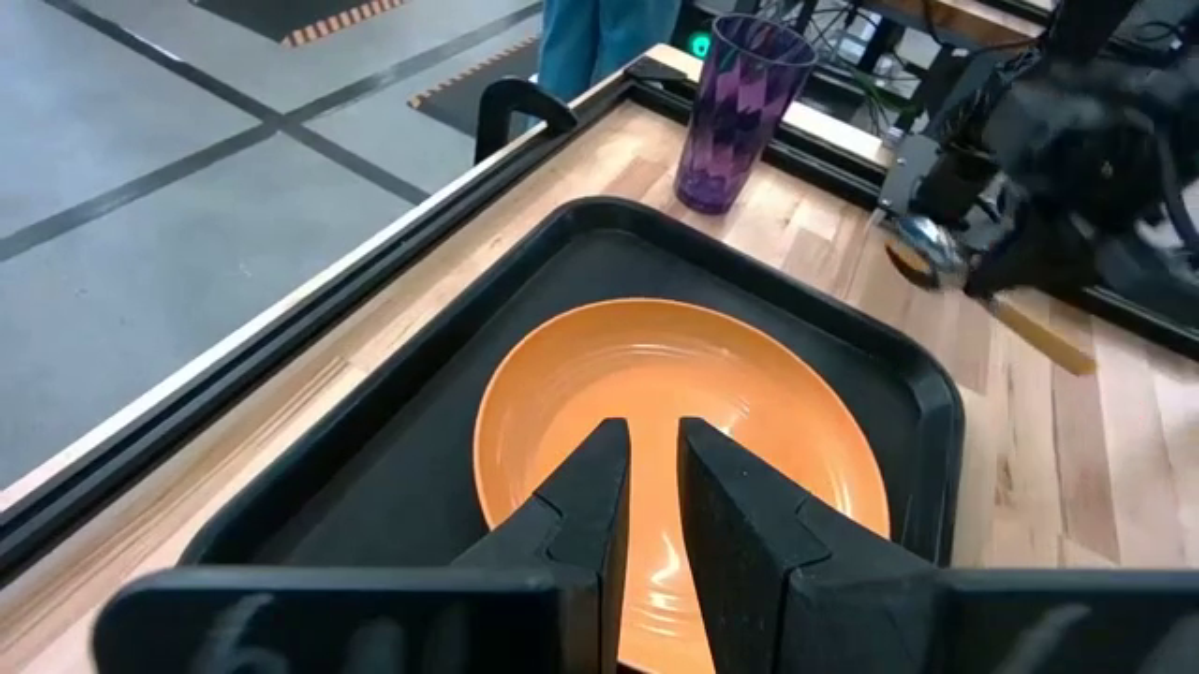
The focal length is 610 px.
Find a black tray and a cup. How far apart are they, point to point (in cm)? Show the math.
Black tray: pixel (364, 502), depth ≈ 33.1 cm
Cup: pixel (759, 62), depth ≈ 47.8 cm
Offset across the image ≈ 40.1 cm
Depth offset = 47.8 - 33.1 = 14.7 cm
Total distance = sqrt(offset across the image^2 + depth offset^2) = sqrt(40.1^2 + 14.7^2) = 42.7 cm
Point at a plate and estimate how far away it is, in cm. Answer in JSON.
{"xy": [651, 362], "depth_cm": 42.9}
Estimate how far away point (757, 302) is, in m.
0.52
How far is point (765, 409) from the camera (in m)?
0.42
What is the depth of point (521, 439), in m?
0.36
